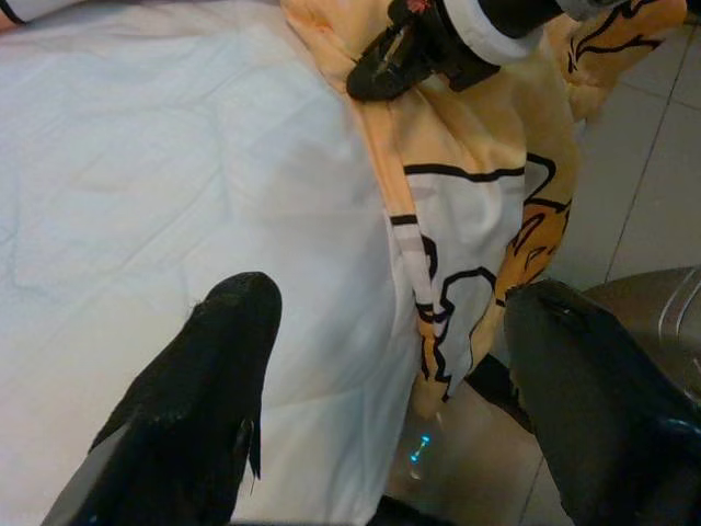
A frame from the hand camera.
- is the camera less than 60 centimeters away from the point at (24, 276)
- yes
- Give the depth of the point at (124, 41) relative to the camera. Use centimeters.
- around 30.7 centimeters
- Give the depth of the point at (238, 482) relative to the camera. Use centimeters.
- around 7.5 centimeters
- Could you work out the distance between the point at (124, 41) and the point at (242, 125) in centimeters?
- around 11.3 centimeters
- Can you measure the point at (240, 53) to the point at (24, 276) in centimeters?
- around 19.0 centimeters
- Can you estimate how far the point at (245, 20) is from the point at (412, 208) in centimeters?
- around 17.5 centimeters
